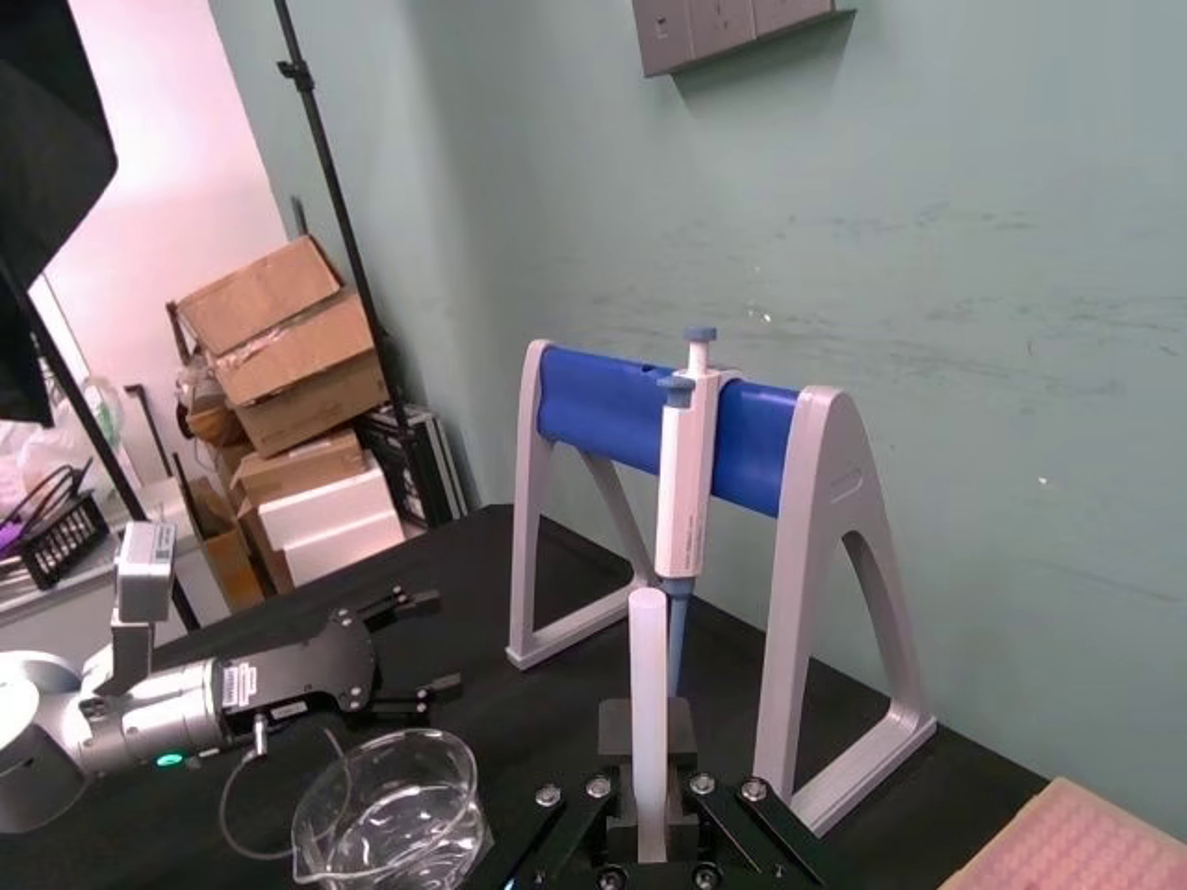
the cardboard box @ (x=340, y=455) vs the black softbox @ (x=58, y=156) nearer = black softbox
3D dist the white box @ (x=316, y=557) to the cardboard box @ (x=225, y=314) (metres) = 0.618
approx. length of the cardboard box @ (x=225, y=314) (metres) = 0.340
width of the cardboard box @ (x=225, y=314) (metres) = 0.150
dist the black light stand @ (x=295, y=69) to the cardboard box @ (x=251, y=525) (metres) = 1.154
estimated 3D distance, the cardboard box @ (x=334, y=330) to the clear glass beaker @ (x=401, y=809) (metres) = 1.575
